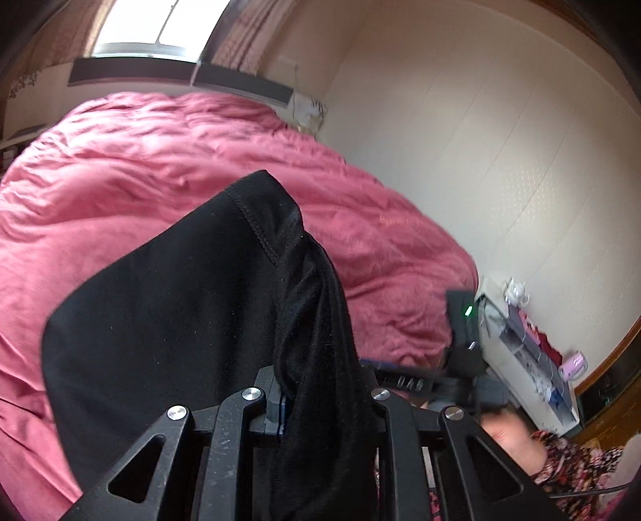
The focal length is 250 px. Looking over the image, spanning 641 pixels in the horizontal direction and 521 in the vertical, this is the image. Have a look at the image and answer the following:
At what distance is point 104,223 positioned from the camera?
0.915ft

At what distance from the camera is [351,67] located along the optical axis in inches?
68.09

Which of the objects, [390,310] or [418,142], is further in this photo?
[418,142]

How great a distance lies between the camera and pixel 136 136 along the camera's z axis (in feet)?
1.604

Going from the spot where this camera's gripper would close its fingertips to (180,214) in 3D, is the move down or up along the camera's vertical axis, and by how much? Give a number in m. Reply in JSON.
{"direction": "up", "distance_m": 0.152}

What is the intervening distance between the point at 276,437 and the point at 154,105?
1.470 meters

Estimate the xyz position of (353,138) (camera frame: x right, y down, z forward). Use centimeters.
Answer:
(33.5, -123.3, 189.5)

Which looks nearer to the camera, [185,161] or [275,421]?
[275,421]

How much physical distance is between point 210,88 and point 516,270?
7.448 ft

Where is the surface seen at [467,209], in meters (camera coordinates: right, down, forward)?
(0.880, -0.408, 1.202)

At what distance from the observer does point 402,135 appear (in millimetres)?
1502

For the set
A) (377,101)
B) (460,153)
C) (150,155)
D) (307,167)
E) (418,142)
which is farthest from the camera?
(377,101)

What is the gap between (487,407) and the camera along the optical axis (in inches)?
6.31

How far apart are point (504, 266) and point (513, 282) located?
0.396ft

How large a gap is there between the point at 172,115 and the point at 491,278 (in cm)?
181.3

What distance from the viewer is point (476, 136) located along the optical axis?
1.046 meters

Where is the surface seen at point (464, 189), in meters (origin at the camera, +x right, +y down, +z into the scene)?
(0.873, -0.531, 1.193)

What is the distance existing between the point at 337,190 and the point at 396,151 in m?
1.226

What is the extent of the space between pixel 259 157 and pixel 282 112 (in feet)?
5.168

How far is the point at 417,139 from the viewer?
1373 millimetres

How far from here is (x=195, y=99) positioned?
1.063 metres

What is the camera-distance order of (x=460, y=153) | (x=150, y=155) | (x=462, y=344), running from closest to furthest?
(x=462, y=344) → (x=150, y=155) → (x=460, y=153)

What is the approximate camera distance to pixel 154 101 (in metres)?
0.876

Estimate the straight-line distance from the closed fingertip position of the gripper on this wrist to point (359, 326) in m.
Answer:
0.273

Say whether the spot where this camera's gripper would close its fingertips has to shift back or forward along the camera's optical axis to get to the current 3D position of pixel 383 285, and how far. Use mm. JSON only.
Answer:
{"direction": "forward", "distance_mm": 383}

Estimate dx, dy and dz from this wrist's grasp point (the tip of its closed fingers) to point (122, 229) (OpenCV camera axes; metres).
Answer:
(-0.295, -0.112, 0.162)

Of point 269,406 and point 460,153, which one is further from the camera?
point 460,153
